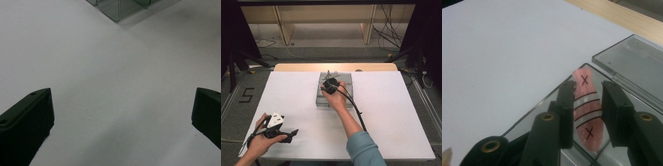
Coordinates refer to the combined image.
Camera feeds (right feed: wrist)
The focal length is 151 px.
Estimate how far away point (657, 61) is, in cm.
21.0
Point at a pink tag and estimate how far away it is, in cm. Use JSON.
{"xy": [584, 111], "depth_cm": 9.7}
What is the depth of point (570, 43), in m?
0.24
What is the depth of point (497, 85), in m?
0.19
